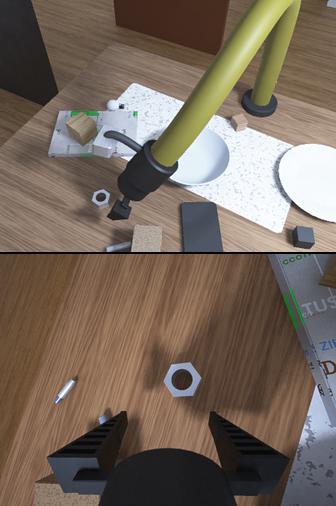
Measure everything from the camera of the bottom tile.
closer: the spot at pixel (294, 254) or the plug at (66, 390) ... spot at pixel (294, 254)
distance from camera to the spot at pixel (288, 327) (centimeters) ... 13.6
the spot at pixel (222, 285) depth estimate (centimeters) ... 15.8
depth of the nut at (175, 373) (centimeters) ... 14.6
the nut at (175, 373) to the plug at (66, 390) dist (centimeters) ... 14.6
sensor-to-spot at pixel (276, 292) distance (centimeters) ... 14.3
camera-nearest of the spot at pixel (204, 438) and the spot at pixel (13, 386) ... spot at pixel (204, 438)
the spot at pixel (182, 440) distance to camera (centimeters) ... 14.7
